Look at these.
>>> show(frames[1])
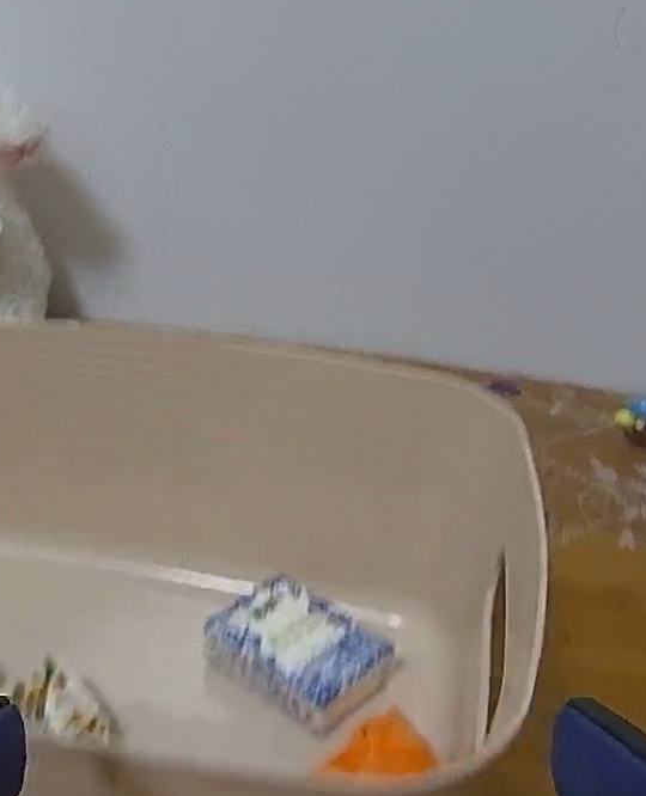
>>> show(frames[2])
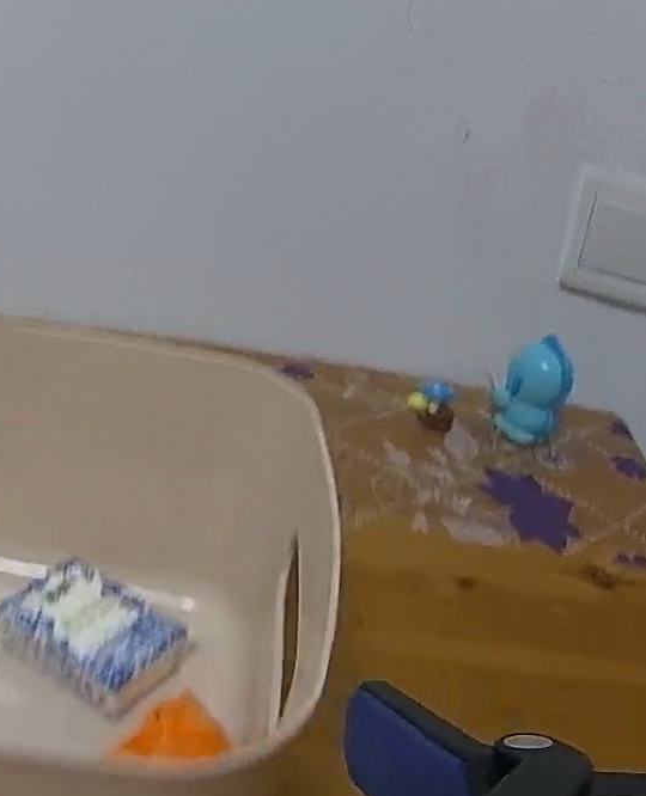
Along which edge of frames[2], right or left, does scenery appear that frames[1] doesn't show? right
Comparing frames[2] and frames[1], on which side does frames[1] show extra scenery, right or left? left
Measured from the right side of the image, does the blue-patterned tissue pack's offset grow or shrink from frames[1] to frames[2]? grow
